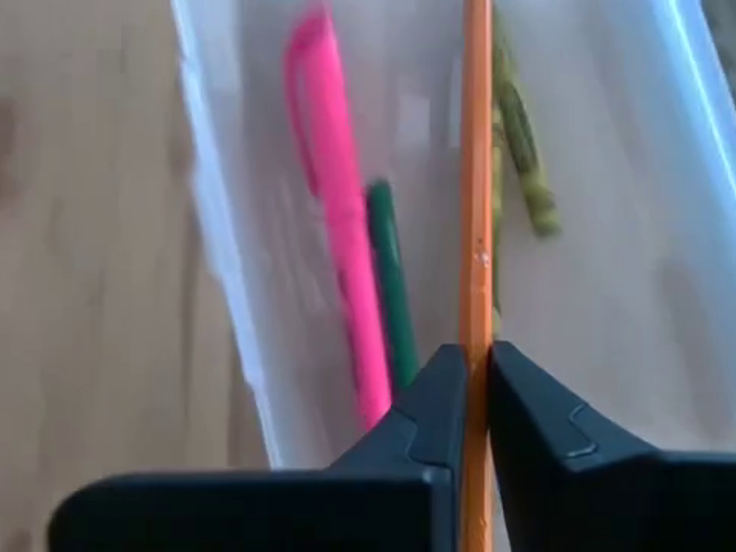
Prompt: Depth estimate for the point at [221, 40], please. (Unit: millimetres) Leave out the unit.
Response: 158

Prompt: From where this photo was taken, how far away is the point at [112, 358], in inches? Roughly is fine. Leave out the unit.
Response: 5

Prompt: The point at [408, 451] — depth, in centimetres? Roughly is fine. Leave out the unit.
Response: 6

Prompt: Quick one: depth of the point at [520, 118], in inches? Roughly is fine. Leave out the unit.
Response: 6

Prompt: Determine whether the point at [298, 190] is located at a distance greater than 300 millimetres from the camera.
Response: nope

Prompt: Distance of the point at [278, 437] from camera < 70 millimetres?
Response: nope

